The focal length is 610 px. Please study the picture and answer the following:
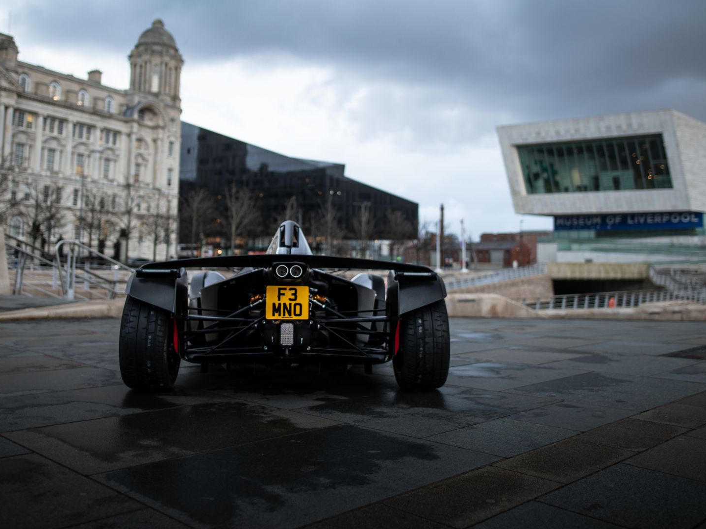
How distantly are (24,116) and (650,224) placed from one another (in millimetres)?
76871

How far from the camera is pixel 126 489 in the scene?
2586 millimetres

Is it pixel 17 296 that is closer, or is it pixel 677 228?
pixel 17 296

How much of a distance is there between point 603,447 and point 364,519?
1.78 m

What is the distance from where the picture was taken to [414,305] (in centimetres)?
482

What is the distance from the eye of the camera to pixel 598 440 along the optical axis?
12.1 feet

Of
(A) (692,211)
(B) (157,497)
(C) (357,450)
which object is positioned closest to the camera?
(B) (157,497)

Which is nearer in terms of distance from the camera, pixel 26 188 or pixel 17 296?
pixel 17 296

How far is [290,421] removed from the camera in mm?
3995

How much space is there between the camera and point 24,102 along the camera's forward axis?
75.0 meters

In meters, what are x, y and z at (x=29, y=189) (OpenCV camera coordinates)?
(-41.51, -9.60, 75.50)

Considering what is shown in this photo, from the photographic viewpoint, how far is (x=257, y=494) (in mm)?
2615

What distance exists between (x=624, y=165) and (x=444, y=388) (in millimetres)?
68213

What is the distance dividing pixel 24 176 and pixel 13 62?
609 inches

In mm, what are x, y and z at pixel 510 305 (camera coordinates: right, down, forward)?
(4940, 1308, 19424)

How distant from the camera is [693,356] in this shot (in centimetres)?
813

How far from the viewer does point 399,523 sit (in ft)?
7.72

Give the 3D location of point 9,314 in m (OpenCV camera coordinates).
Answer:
(-5.99, 0.88, 10.23)

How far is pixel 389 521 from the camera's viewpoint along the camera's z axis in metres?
2.37

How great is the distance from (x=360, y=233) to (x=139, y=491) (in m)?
75.5

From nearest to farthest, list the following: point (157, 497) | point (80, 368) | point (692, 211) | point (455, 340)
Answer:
1. point (157, 497)
2. point (80, 368)
3. point (455, 340)
4. point (692, 211)

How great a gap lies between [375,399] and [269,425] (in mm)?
1233

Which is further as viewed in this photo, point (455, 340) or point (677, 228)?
point (677, 228)
